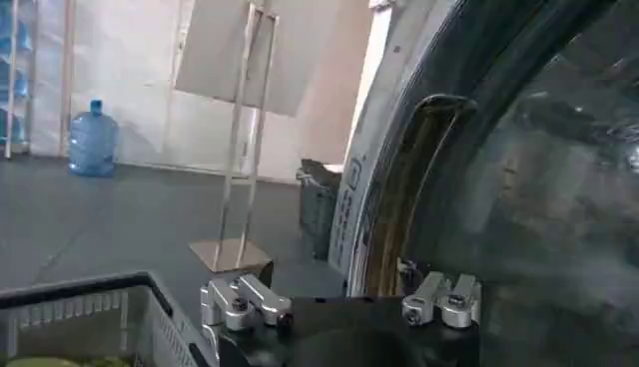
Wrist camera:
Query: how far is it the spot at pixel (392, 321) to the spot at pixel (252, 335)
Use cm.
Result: 5.5 centimeters
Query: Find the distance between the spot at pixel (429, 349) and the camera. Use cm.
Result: 11.6 centimeters
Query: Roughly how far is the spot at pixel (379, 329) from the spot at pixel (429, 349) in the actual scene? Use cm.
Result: 1.9 centimeters
